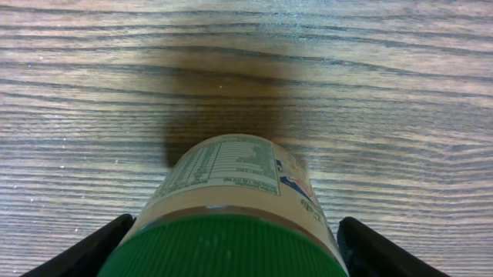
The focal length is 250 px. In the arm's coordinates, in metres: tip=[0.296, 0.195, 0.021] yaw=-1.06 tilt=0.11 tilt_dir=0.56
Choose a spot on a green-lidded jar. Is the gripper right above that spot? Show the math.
Green-lidded jar: pixel (223, 169)
Going straight down, the gripper lands at: (244, 190)
Error right in the image ≈ -0.006 m
Error up in the image ≈ 0.028 m
Image right, in the arm's axes = (cos(yaw), sin(yaw)) = (cos(-1.06), sin(-1.06)) = (0.489, -0.872)
Image up, in the arm's axes = (-sin(yaw), cos(yaw)) = (0.872, 0.489)
Move = error right * image right + error up * image up = -0.006 * (0.489, -0.872) + 0.028 * (0.872, 0.489) = (0.021, 0.019) m
Goal = tip + move = (0.296, 0.195) + (0.021, 0.019) = (0.317, 0.214) m
Length of the move = sqrt(0.021^2 + 0.019^2) = 0.028 m
Lined up (within 0.02 m)? 0.028 >= 0.02, so no
